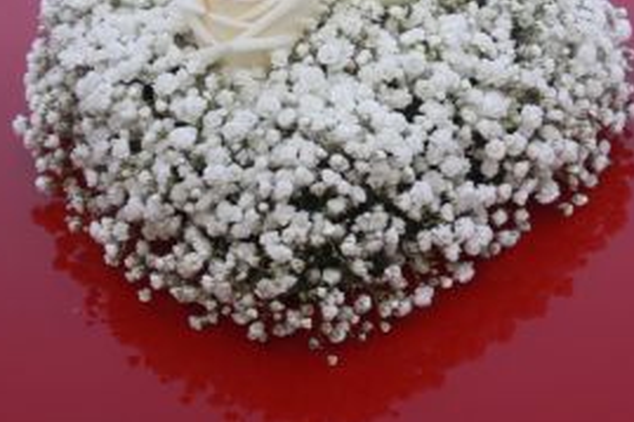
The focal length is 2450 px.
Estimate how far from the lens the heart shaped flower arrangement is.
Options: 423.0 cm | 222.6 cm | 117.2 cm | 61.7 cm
117.2 cm
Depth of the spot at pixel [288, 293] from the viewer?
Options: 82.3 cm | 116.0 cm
116.0 cm
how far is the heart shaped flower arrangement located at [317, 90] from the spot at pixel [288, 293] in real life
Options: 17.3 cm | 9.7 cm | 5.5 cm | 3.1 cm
9.7 cm
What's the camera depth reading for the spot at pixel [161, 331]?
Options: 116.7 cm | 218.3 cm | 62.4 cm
116.7 cm
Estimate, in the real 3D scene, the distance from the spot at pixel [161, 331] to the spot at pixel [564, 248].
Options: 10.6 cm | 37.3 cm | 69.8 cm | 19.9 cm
19.9 cm
